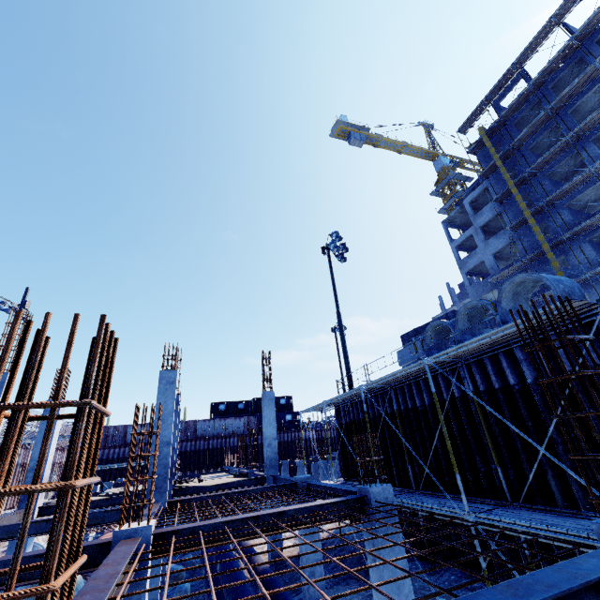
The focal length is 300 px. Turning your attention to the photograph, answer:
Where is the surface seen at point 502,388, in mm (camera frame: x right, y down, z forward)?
(5777, 2533, 8578)

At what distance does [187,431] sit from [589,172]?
49.6 m

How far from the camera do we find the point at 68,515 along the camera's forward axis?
1.59 m

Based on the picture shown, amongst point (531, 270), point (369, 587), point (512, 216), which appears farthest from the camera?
point (512, 216)

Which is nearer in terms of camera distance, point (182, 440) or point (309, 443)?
point (182, 440)

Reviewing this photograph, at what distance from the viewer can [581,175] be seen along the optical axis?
84.1 feet

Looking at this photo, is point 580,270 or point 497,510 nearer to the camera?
point 497,510

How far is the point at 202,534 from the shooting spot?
5512 millimetres

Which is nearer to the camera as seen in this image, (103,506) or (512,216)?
(103,506)

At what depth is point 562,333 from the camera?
344 cm

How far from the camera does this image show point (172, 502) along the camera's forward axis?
31.7ft

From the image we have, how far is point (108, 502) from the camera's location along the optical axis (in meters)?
12.9

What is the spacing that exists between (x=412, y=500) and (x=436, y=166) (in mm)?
64150

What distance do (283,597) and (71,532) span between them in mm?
10008

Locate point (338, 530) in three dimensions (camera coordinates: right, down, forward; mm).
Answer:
(1872, 11076, 14438)

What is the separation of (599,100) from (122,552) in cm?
4501

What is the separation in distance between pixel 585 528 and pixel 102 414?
8.49 meters

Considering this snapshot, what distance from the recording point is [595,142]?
90.5 ft

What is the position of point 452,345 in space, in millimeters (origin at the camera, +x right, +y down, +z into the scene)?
(7439, 2220, 14648)

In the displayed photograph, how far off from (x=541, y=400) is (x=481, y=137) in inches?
1504

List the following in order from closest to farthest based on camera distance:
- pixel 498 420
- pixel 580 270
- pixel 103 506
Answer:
pixel 498 420
pixel 103 506
pixel 580 270

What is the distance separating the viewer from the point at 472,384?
31.2 ft

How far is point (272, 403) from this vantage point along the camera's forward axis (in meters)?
16.7
